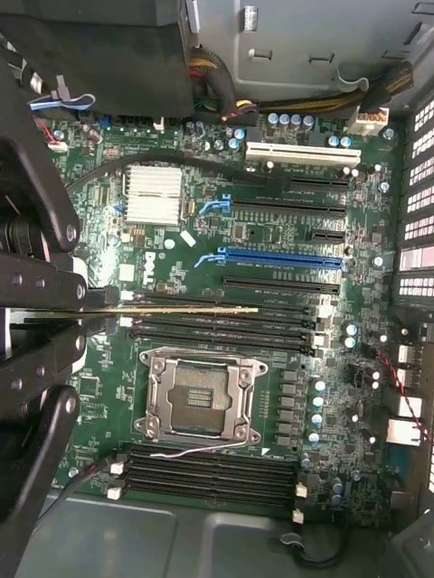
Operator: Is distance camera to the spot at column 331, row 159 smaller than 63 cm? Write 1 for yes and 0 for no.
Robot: 1
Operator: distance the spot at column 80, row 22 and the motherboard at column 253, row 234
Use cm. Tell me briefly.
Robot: It comes to 17.2 cm.
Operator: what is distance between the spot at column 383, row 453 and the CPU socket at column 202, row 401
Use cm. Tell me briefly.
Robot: Just about 15.0 cm.
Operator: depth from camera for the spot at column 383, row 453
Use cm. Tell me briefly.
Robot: That's 28.0 cm.
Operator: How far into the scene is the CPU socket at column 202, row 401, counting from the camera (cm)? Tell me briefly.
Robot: 28.5 cm.
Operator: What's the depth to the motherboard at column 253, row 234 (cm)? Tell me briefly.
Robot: Around 28.4 cm.
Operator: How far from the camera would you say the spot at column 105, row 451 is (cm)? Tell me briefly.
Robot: Its depth is about 29.3 cm.
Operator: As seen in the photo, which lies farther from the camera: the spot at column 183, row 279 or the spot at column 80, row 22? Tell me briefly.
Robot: The spot at column 183, row 279 sits farther back.
